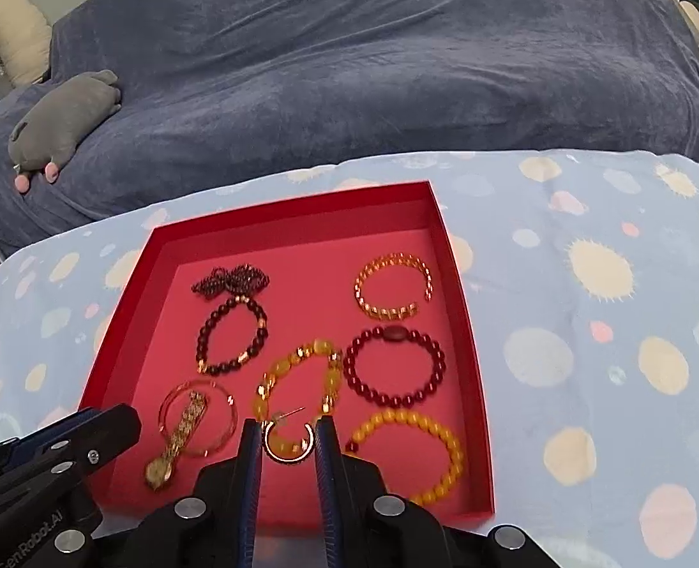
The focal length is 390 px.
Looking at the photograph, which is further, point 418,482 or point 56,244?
point 56,244

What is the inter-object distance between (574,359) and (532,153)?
0.266m

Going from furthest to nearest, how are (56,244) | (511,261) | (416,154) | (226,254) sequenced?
(56,244)
(416,154)
(226,254)
(511,261)

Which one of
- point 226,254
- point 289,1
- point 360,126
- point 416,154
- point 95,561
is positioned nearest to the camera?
point 95,561

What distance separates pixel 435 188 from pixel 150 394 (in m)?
0.311

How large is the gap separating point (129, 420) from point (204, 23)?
4.204ft

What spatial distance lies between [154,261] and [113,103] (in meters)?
1.090

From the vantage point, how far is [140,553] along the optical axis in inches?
2.02

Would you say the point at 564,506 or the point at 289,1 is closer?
the point at 564,506

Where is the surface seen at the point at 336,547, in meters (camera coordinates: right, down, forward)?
(-0.001, 0.051, 0.065)

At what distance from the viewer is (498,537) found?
0.064 meters

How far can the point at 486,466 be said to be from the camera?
15.3 cm

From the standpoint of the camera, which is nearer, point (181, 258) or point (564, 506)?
point (564, 506)

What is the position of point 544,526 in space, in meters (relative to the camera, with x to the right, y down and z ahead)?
(0.109, 0.121, 0.162)

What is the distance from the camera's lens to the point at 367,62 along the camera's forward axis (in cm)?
81.0

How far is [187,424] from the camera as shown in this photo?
9.24 inches

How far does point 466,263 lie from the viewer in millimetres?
299

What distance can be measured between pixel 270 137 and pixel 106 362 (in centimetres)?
66.1

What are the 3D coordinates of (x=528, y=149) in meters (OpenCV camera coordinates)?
(0.394, -0.299, 0.767)

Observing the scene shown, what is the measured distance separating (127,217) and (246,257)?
24.1cm

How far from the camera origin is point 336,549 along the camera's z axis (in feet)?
0.213

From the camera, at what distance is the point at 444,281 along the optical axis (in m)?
0.269

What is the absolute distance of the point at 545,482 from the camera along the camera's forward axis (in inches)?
7.06
